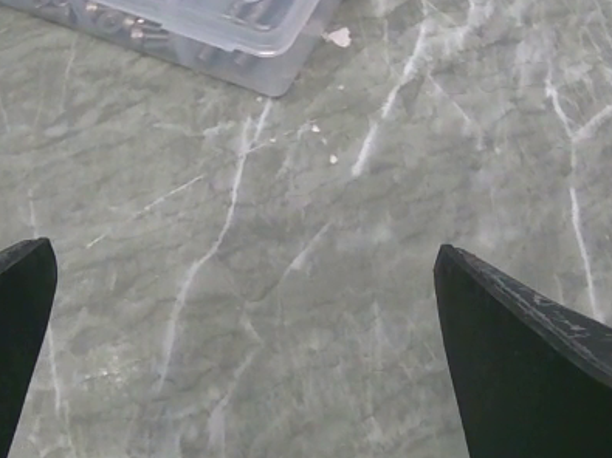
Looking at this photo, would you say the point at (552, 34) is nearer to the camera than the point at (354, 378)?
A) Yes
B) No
B
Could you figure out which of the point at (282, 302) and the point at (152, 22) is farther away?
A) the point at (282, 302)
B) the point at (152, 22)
B
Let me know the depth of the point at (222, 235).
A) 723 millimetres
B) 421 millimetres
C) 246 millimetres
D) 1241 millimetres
C
